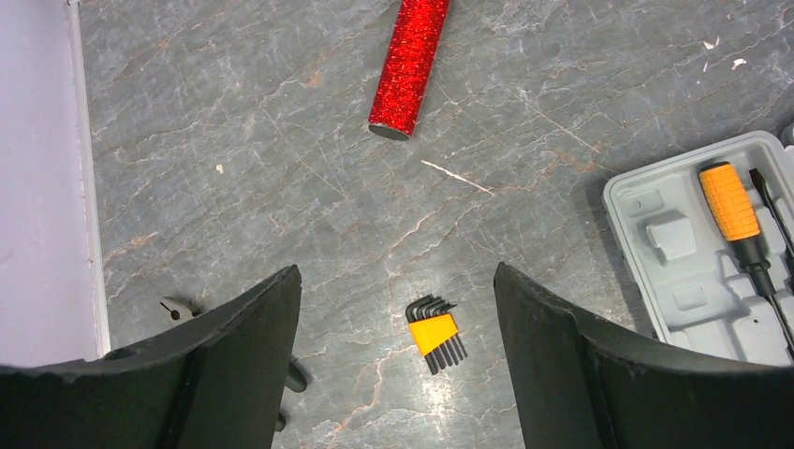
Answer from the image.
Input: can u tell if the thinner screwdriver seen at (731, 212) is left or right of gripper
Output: right
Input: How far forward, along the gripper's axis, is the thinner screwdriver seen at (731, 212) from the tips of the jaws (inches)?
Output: 4.1
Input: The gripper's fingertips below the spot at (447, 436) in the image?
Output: no
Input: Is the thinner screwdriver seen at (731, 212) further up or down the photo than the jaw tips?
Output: up
